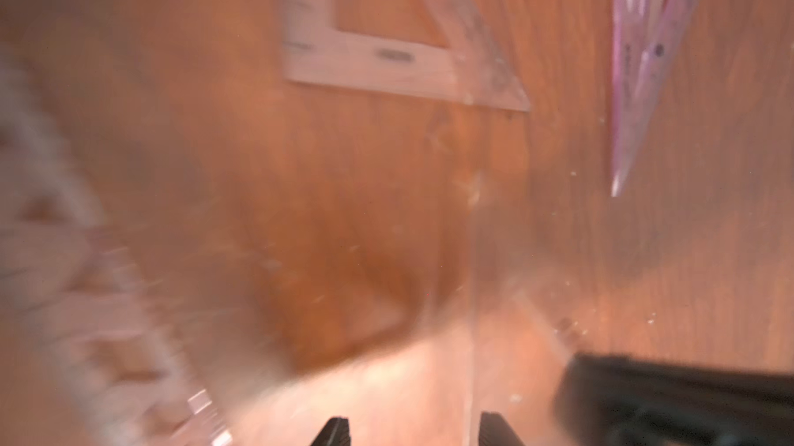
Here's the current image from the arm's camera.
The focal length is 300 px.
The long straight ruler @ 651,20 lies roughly 172 millimetres from the fingertips.
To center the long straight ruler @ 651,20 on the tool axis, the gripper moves 96 millimetres right and 113 millimetres up.
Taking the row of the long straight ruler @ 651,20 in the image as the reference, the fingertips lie below it.
